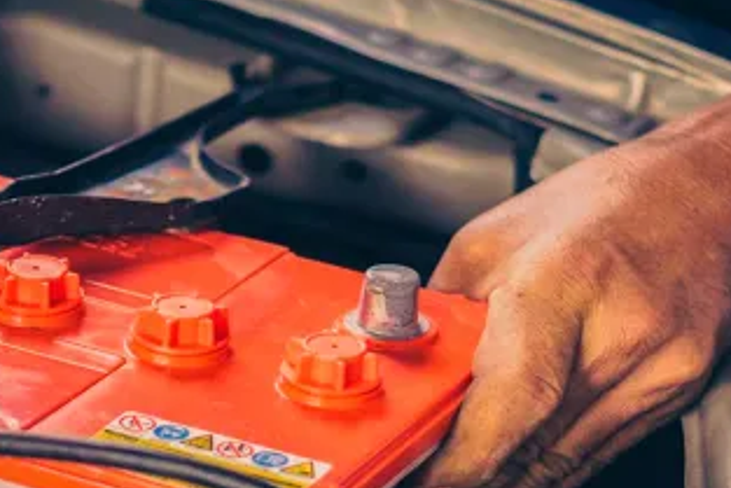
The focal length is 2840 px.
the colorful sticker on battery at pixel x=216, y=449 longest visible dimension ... 2.1 inches
